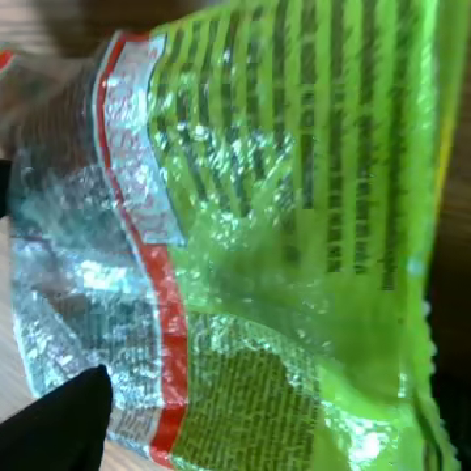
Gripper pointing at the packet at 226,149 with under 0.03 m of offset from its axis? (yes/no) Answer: no
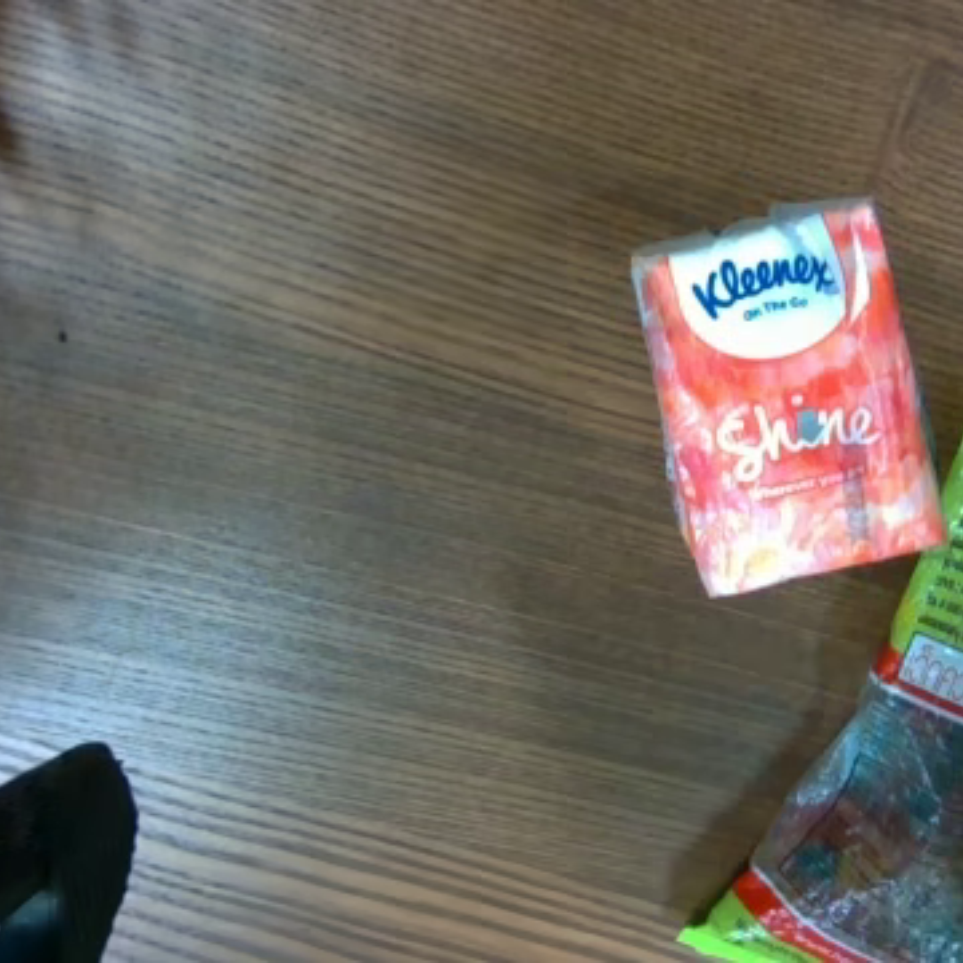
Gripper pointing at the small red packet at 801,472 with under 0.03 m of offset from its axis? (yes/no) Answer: no
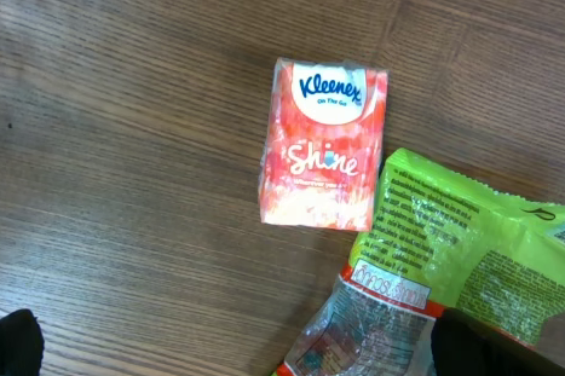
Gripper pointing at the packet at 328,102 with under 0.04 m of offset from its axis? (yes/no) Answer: no
